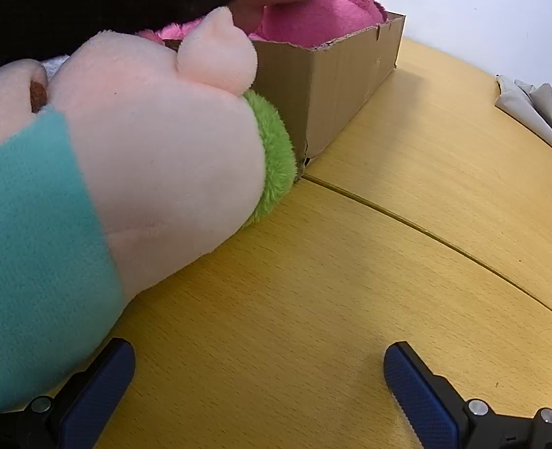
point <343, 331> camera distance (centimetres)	12
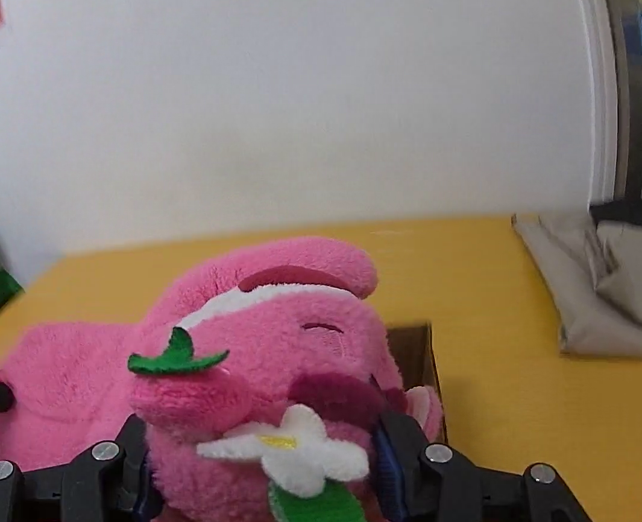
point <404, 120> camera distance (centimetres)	64
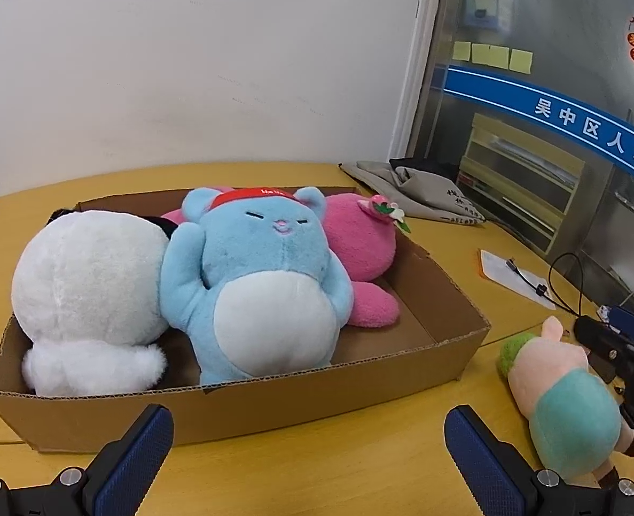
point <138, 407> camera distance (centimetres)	17
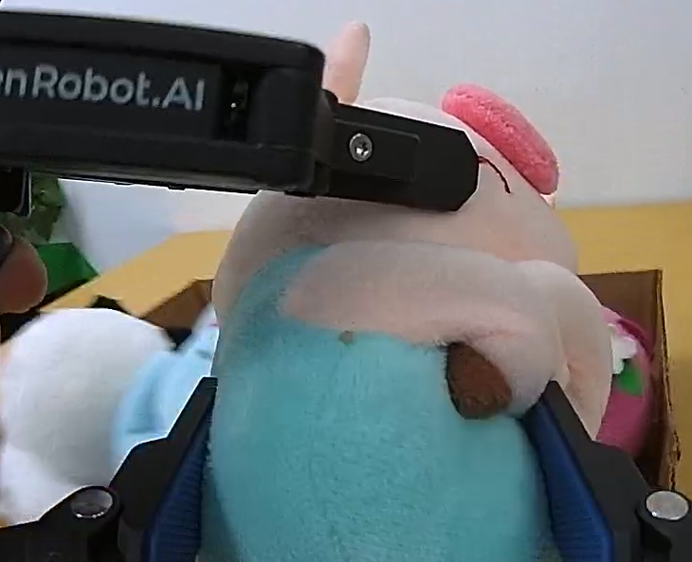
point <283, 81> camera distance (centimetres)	9
